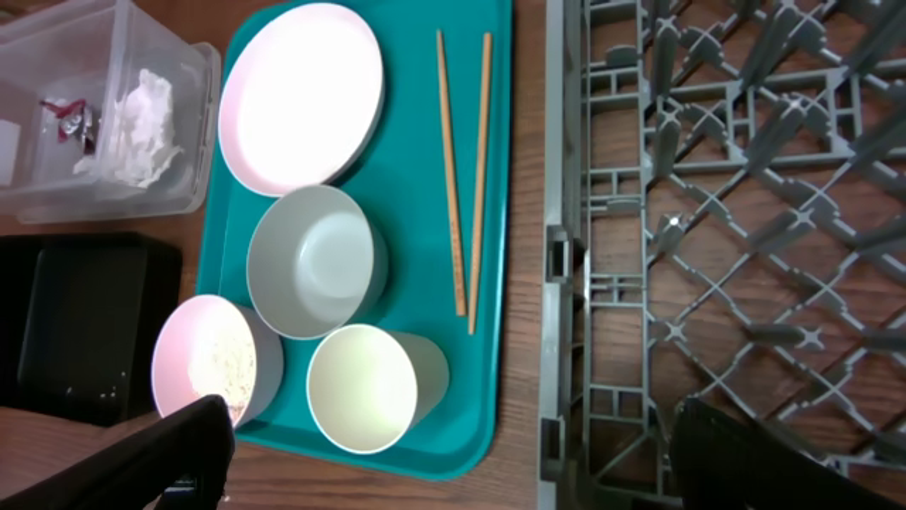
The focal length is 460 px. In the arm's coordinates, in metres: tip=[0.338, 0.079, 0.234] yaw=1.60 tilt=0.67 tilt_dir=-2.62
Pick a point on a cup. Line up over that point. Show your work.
Cup: at (364, 386)
Going straight down, the gripper lands at: (551, 364)
Gap right in the picture ≈ -0.121 m
Gap up in the picture ≈ -0.019 m
Picture right, in the arm's axes = (cos(yaw), sin(yaw)) = (cos(1.60), sin(1.60)) = (-0.029, 1.000)
Picture up, in the arm's axes = (-sin(yaw), cos(yaw)) = (-1.000, -0.029)
Move = gap right · picture right + gap up · picture up = -0.121 · (-0.029, 1.000) + (-0.019) · (-1.000, -0.029) = (0.023, -0.120) m
New position = tip + move = (0.338, 0.079) + (0.023, -0.120) = (0.361, -0.041) m
Distance to move = √(0.023² + (-0.120)²) = 0.122 m
Lined up before moving (within 0.02 m)? 0.122 ≥ 0.02, so no
